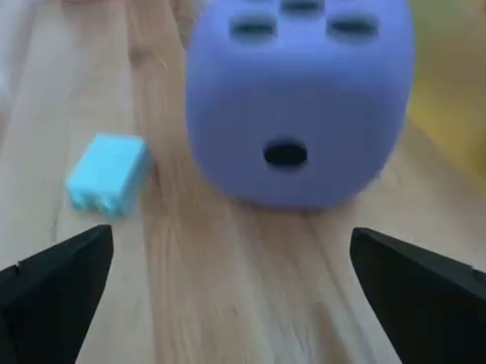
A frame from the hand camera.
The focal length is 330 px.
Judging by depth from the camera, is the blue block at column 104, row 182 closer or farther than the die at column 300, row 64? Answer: farther
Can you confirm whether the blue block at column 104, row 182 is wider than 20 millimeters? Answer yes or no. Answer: yes
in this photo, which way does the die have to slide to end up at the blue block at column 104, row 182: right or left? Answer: left
